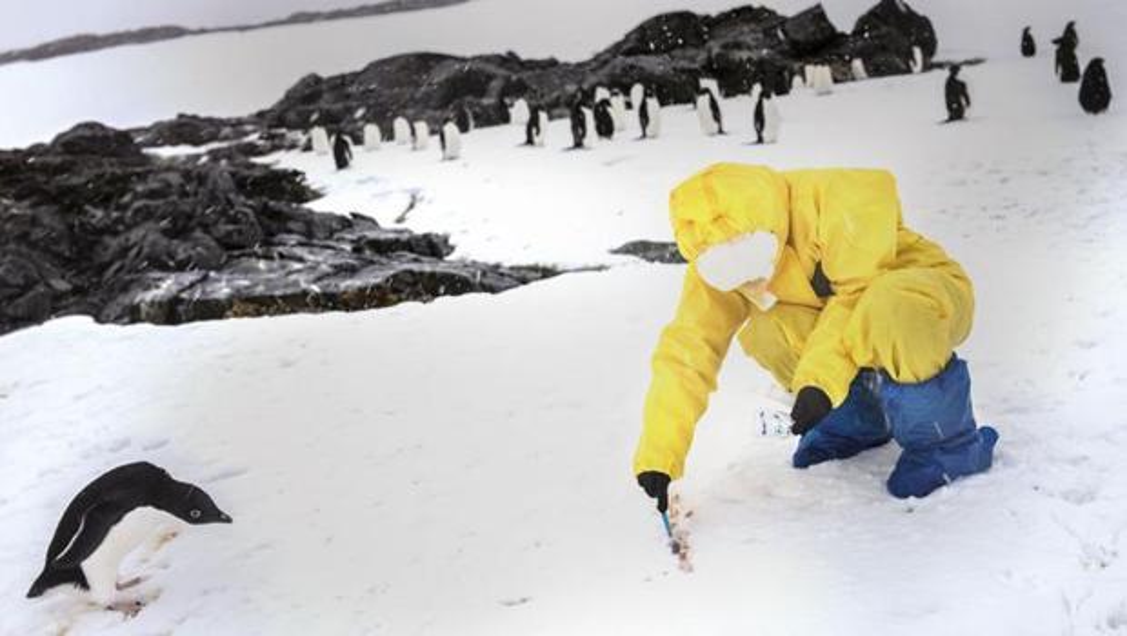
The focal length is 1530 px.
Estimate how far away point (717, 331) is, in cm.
449.0
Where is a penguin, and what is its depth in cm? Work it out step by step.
Position in the image: (117, 526)
Edge pixels: (28, 591), (191, 484)
Span in pixels = sqrt((191 - 28)^2 + (591 - 484)^2) = 195 px
Physical span ≈ 60.5 cm
Depth = focal length * physical span / span in pixels = 1530 * 60.5 / 195 = 474.7 cm
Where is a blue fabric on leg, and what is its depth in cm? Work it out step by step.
Position in the image: (935, 431)
Edge pixels: (937, 487), (951, 358)
Span in pixels = sqrt((951 - 937)^2 + (487 - 358)^2) = 130 px
Physical span ≈ 36.3 cm
Depth = focal length * physical span / span in pixels = 1530 * 36.3 / 130 = 427.2 cm
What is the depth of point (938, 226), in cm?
697.2
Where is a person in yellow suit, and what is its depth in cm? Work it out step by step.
Position in the image: (817, 324)
Edge pixels: (671, 218), (995, 440)
Span in pixels = sqrt((995 - 671)^2 + (440 - 218)^2) = 393 px
Physical span ≈ 109.0 cm
Depth = focal length * physical span / span in pixels = 1530 * 109.0 / 393 = 424.4 cm
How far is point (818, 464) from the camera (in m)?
4.658
